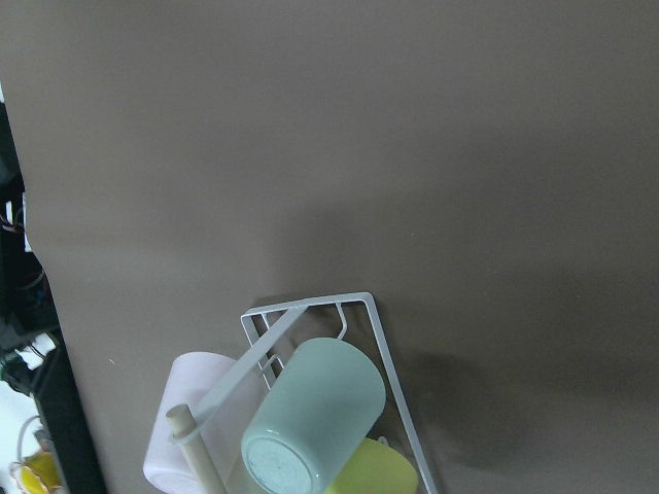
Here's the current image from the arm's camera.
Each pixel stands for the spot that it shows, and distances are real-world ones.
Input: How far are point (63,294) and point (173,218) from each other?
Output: 0.200 m
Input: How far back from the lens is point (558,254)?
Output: 0.342 m
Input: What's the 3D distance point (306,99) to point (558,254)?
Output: 0.223 m
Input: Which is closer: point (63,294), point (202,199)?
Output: point (202,199)
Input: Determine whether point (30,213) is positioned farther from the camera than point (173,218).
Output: yes
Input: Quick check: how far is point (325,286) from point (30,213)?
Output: 0.358 m
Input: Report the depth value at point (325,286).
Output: 0.421 m
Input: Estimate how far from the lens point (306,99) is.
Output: 0.381 m
